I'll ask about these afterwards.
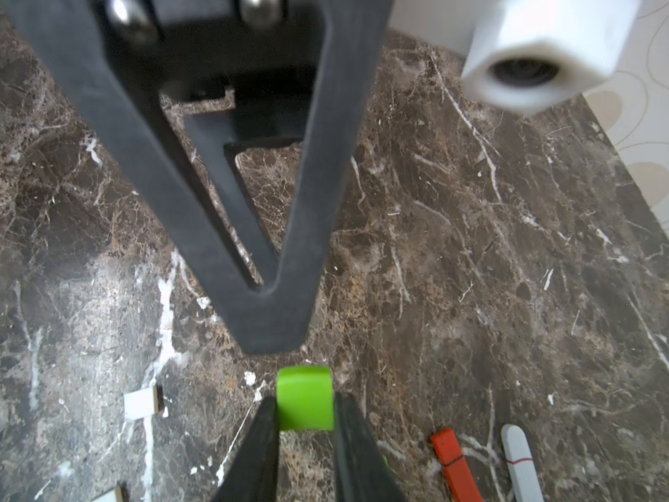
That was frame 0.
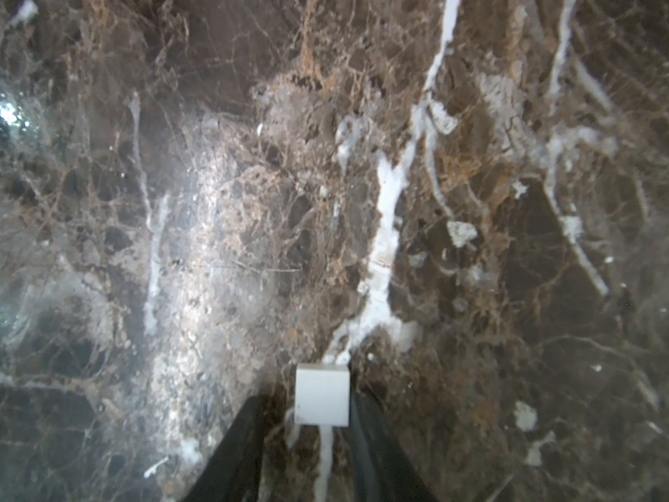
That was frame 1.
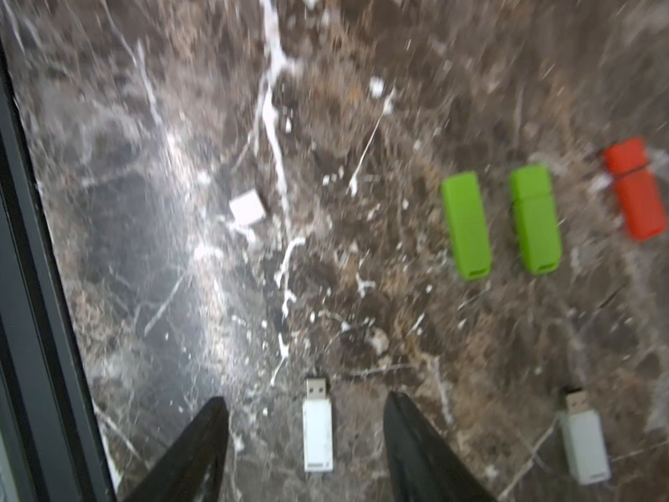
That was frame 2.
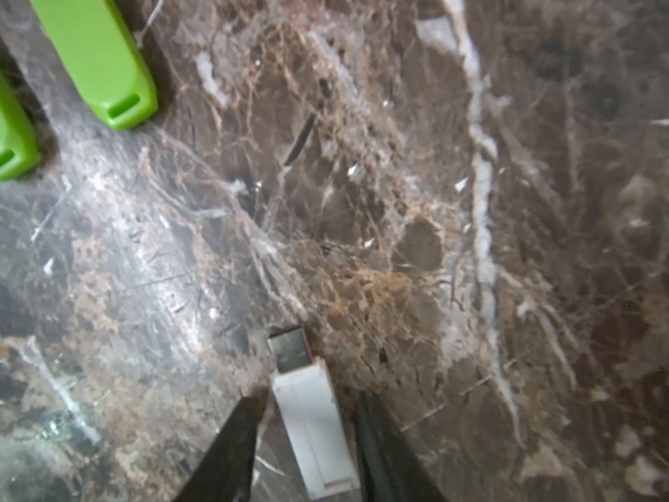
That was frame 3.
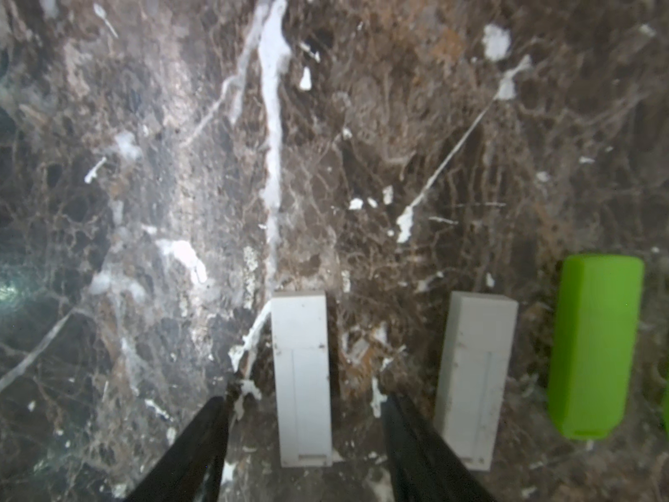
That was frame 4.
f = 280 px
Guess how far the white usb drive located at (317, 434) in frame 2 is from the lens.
17.5 centimetres from the camera.
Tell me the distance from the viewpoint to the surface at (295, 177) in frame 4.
The camera is 9.0 centimetres from the surface at (295, 177) in frame 4.
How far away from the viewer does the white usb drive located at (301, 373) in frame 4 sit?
Roughly 9.3 centimetres from the viewpoint.
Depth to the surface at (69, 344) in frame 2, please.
Close to 16.4 centimetres.
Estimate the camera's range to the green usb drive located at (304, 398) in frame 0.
I'd estimate 9.0 centimetres.
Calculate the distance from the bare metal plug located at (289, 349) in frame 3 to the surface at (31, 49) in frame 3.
Somewhere around 11.8 centimetres.
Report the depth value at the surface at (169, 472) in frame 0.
I'd estimate 17.1 centimetres.
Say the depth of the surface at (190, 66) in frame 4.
It's 8.2 centimetres away.
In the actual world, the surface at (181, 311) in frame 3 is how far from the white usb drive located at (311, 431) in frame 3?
Roughly 5.7 centimetres in a straight line.
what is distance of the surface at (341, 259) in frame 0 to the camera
Depth: 24.9 centimetres.
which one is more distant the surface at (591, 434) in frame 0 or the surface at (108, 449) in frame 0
I think the surface at (591, 434) in frame 0.
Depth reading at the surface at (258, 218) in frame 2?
The camera is 16.5 centimetres from the surface at (258, 218) in frame 2.
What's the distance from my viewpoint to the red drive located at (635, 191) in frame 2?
Somewhere near 18.3 centimetres.
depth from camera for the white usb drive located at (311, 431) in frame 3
Maybe 9.1 centimetres.
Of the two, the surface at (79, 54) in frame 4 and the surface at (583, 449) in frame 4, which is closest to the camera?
The surface at (79, 54) in frame 4.
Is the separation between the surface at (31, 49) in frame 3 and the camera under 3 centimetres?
no
